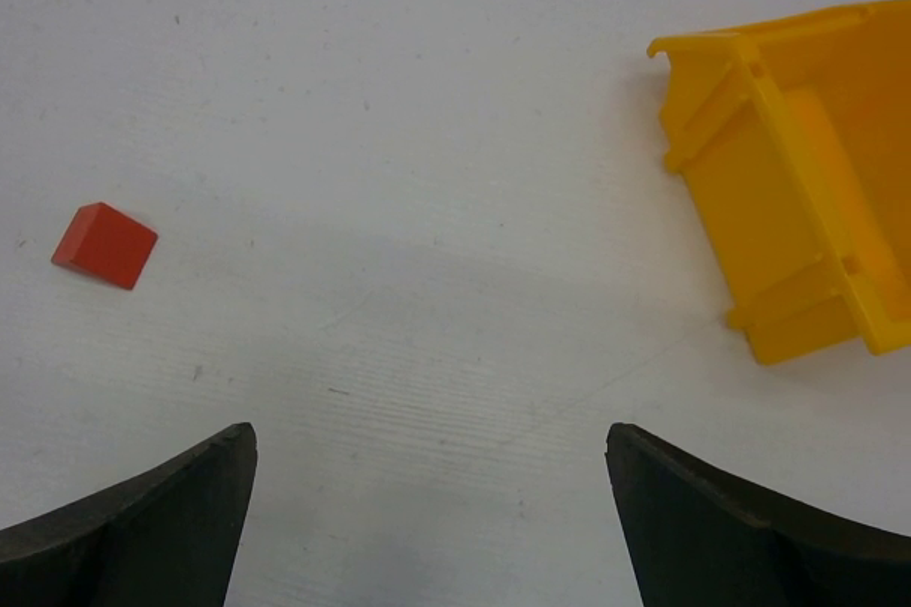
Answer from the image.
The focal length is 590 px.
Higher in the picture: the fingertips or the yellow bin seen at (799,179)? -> The yellow bin seen at (799,179).
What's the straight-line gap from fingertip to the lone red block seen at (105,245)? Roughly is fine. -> Roughly 19 centimeters.
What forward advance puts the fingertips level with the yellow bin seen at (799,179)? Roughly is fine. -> Roughly 11 centimeters.
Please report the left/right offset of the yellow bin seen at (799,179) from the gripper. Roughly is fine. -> 14 centimeters to the right.
